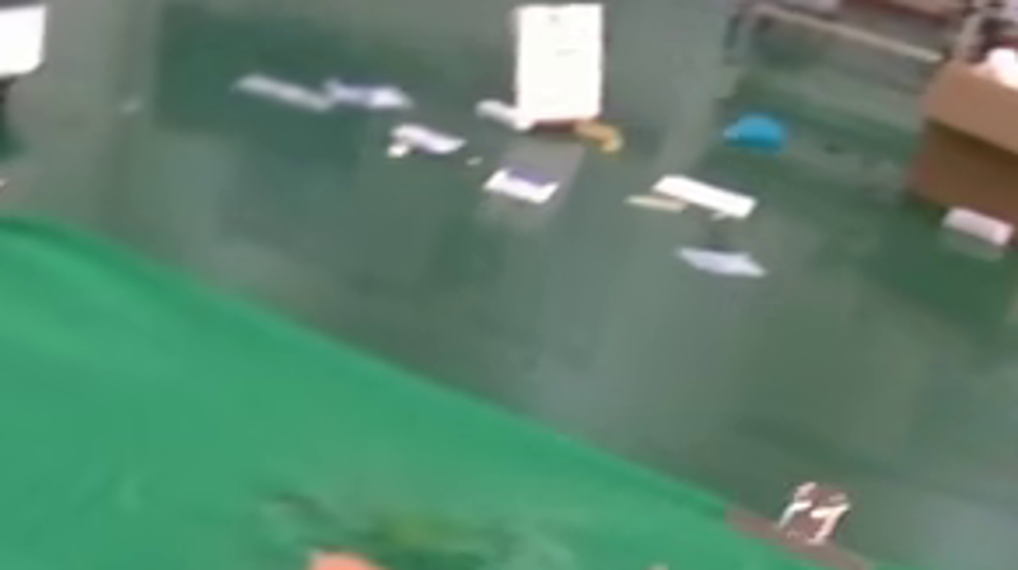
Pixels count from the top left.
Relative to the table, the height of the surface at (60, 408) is 0 millimetres.
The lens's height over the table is 313 millimetres.
